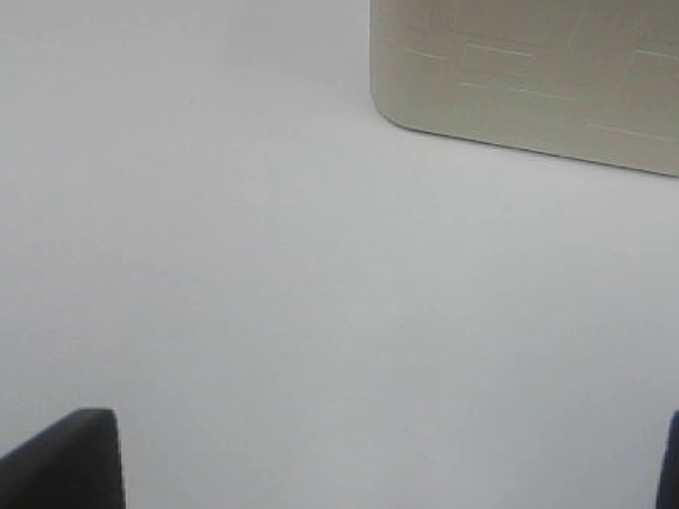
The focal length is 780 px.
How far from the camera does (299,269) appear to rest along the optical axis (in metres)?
0.400

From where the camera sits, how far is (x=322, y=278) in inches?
15.65

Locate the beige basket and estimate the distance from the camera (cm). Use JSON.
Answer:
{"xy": [594, 42], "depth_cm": 35.5}

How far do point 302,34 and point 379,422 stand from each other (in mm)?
281

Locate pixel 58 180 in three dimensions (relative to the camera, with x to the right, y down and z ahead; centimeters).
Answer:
(-14.9, -3.9, 42.8)

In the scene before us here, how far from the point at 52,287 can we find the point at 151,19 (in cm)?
21.4

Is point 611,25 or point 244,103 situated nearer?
point 611,25

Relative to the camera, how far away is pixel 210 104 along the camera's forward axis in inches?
18.56

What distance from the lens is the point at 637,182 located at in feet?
1.479

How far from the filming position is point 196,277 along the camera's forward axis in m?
0.394

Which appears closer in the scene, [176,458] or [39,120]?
[176,458]

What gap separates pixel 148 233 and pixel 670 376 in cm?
27.2

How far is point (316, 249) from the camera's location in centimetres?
40.9

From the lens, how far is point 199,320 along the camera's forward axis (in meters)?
0.379

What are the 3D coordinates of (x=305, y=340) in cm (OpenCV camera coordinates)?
(-1.6, 4.1, 37.4)

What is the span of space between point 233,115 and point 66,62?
10.9cm

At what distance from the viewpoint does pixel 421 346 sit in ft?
1.232
